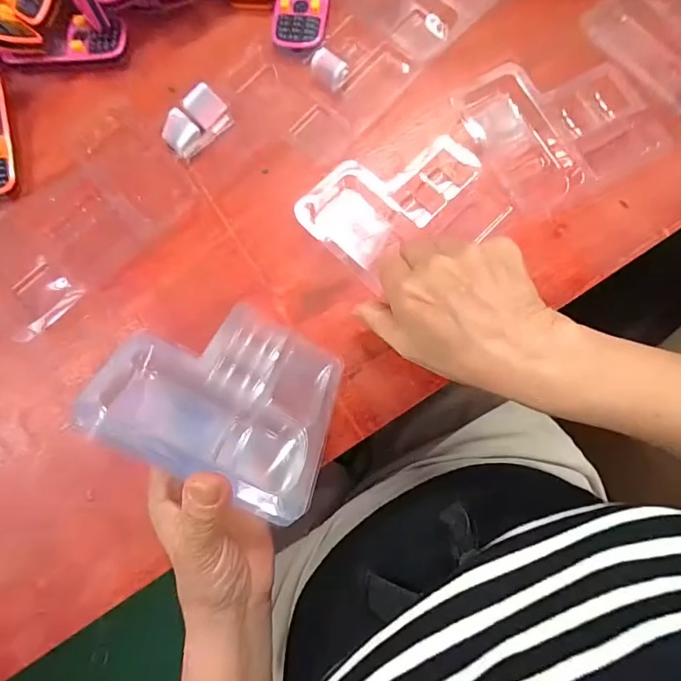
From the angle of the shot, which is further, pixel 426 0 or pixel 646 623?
pixel 426 0

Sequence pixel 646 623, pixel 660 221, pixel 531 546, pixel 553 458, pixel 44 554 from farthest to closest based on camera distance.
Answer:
pixel 553 458, pixel 660 221, pixel 44 554, pixel 531 546, pixel 646 623

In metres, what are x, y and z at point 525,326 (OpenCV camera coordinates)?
(0.099, -0.008, 0.230)

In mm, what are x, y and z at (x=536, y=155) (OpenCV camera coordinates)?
(154, -145, 338)

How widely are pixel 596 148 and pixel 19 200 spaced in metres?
0.457

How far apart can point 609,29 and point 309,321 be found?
0.345 meters

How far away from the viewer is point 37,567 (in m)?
0.302

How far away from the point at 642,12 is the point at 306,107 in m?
0.291

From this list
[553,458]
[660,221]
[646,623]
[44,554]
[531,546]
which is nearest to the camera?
[646,623]

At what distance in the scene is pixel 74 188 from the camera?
13.57 inches

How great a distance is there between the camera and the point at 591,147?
0.338 meters

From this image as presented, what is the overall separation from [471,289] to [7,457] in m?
0.346

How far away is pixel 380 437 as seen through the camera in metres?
0.437

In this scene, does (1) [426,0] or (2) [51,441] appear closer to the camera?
(2) [51,441]

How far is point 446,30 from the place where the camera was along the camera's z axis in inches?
13.91

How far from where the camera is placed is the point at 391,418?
0.320m

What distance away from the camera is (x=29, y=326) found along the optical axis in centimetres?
33.0

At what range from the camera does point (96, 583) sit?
0.304 metres

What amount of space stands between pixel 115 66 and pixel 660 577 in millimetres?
507

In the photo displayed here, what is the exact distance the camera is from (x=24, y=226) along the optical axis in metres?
0.336

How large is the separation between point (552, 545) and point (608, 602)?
0.036 meters

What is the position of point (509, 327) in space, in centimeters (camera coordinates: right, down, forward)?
(9.0, -0.7, 23.0)

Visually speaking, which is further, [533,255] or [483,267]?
[533,255]
